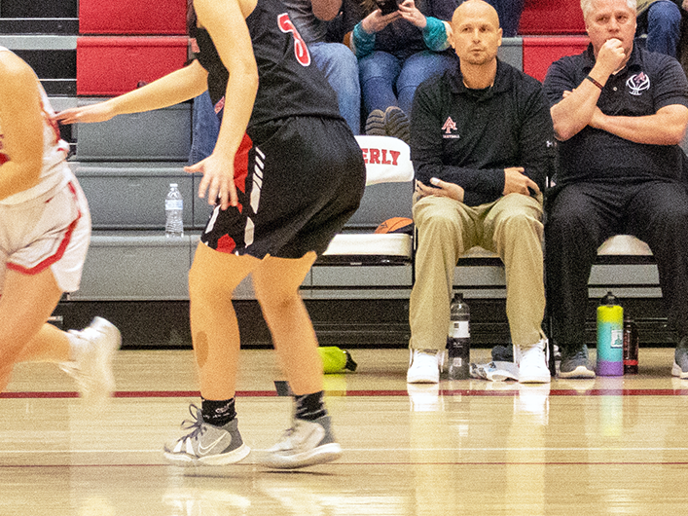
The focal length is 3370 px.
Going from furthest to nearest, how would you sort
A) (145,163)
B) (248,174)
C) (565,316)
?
(145,163) > (565,316) > (248,174)

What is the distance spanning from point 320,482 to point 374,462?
0.56m

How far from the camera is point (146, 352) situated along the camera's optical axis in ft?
45.4

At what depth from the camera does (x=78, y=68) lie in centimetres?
1541

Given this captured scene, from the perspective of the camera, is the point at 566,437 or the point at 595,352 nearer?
the point at 566,437

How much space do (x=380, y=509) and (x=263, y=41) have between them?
1449 millimetres

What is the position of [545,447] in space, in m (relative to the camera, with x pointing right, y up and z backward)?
(0.53, -0.50, -8.83)

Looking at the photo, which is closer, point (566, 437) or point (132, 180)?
point (566, 437)

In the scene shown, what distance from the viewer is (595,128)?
42.0 feet

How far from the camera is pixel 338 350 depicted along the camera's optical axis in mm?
12706

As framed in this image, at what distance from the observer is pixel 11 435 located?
9473 mm

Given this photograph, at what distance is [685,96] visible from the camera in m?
12.9

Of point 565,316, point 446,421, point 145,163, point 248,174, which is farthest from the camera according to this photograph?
point 145,163

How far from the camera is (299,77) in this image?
8052 mm

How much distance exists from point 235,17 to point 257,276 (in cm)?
63

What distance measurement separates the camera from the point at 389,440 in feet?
30.0

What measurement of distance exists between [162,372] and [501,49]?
330 centimetres

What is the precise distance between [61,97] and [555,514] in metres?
8.75

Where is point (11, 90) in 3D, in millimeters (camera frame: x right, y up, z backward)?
(-792, 400, -8060)

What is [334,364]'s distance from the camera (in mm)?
12621

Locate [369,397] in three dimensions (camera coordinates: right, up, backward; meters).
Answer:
(0.08, -0.46, -11.16)

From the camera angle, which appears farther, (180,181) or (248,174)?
(180,181)

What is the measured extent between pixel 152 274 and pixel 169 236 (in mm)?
172
